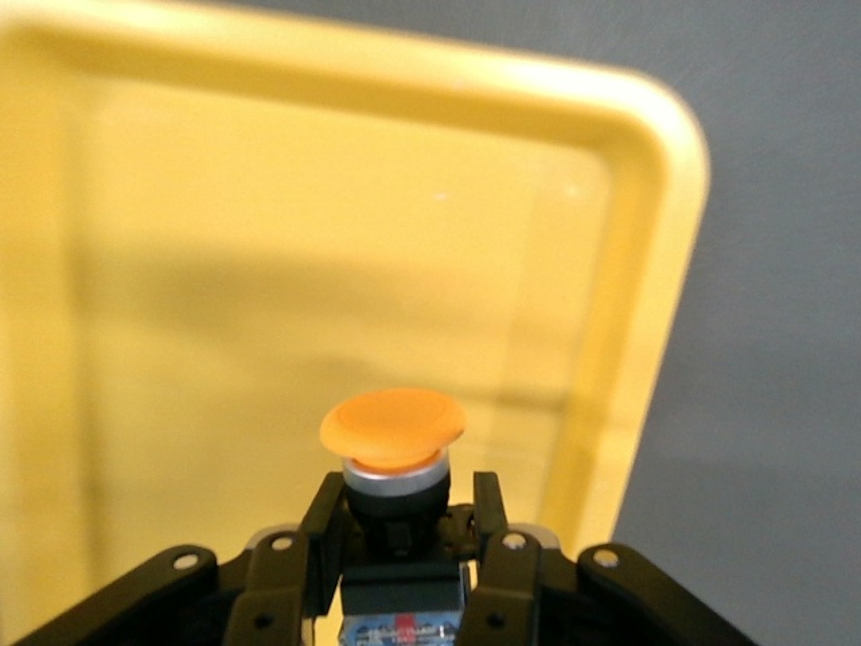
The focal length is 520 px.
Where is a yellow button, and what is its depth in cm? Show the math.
Position in the image: (393, 429)
Edges: (320, 431), (462, 431)
Size in the image = 462 - 320 = 142 px
Physical size: about 3.8 cm
Depth = focal length * physical size / size in the image = 520 * 3.8 / 142 = 13.9 cm
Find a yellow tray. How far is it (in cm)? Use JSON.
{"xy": [271, 218], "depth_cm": 21.5}
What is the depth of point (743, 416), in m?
0.238
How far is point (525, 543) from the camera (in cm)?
11.6
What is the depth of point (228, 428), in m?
0.242
